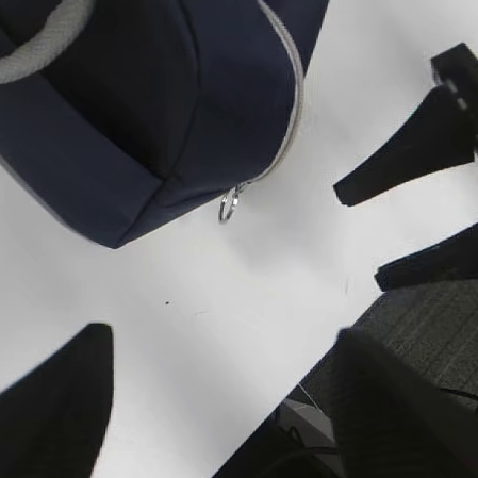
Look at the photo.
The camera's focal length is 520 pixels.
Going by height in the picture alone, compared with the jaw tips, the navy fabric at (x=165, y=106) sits higher.
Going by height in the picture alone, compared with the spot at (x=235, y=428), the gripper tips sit higher.
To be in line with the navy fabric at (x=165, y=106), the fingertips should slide 2.2 cm left.
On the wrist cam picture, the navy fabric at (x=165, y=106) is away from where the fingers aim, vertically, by 4.9 cm up.
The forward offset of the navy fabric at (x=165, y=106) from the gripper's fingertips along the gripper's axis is 9.3 cm.
